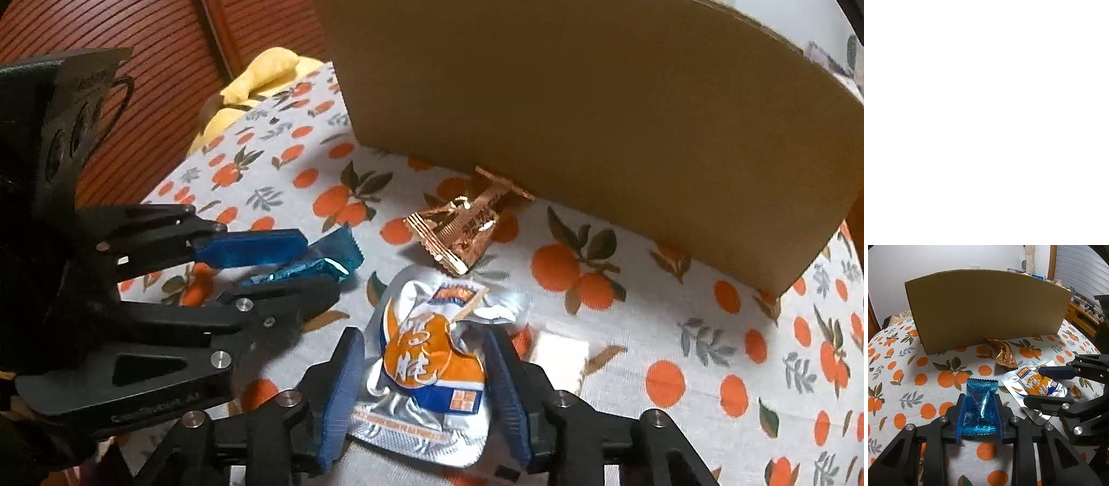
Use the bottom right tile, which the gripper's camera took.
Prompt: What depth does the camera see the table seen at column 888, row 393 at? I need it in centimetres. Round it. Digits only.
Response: 11

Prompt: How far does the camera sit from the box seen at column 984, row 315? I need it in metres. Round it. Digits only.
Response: 0.15

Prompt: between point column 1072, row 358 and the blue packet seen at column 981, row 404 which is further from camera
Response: point column 1072, row 358

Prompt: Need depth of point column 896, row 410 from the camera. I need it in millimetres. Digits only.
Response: 101

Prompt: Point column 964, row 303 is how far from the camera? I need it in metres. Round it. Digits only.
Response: 0.13

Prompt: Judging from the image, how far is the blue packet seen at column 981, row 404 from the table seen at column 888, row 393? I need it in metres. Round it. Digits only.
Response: 0.14

